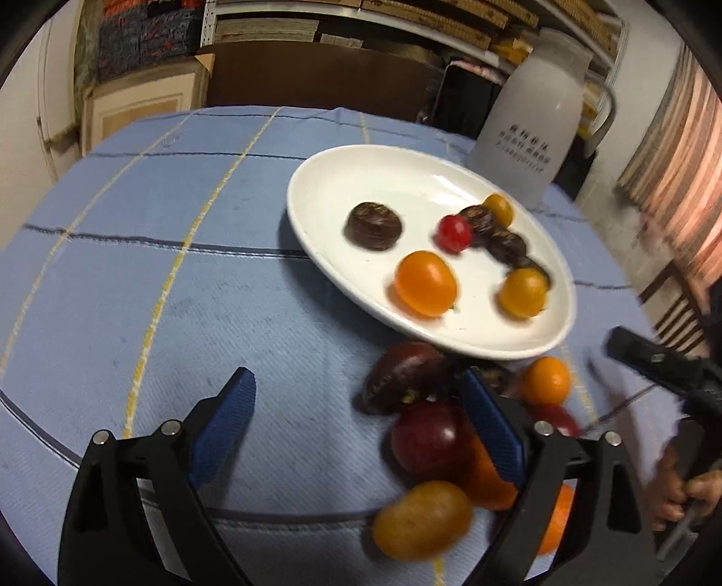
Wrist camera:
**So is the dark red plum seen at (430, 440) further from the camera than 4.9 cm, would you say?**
yes

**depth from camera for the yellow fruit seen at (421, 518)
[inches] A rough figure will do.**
3 in

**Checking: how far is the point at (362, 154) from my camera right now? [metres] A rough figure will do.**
0.26 m

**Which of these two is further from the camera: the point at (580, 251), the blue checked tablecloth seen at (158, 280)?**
the point at (580, 251)

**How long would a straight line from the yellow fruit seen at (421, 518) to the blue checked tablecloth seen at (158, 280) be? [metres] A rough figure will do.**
0.20 m

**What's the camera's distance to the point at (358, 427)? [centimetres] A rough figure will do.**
13 cm

